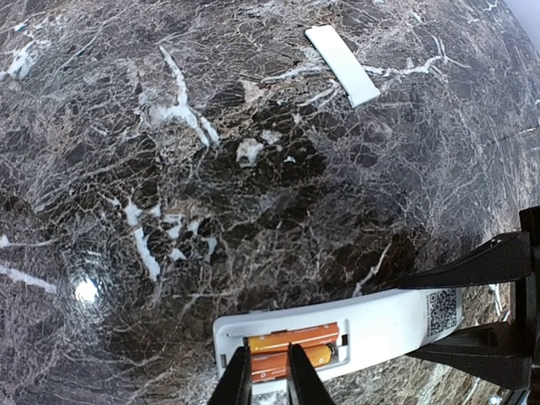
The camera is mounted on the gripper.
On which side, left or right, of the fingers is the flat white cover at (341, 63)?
The answer is right.
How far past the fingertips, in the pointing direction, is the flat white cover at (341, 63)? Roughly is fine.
Roughly 5 inches ahead of the tips.
